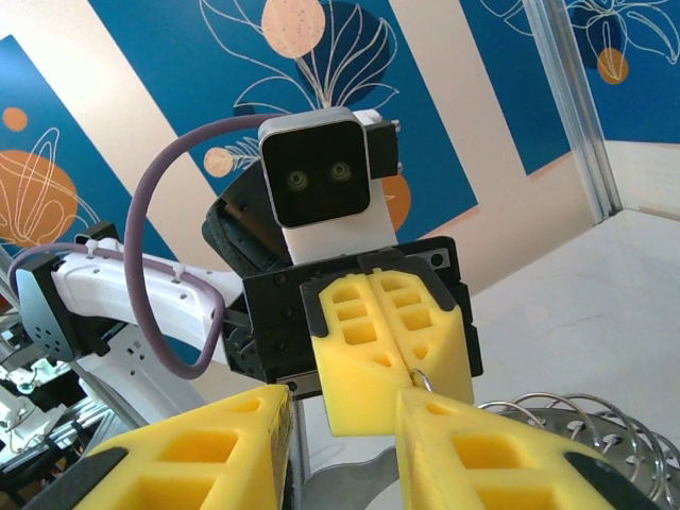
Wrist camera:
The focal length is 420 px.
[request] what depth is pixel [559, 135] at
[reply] approximately 78.5 cm
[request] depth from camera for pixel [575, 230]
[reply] approximately 85.0 cm
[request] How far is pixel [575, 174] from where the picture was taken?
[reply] approximately 81.4 cm
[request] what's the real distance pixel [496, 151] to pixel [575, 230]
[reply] approximately 24.9 cm
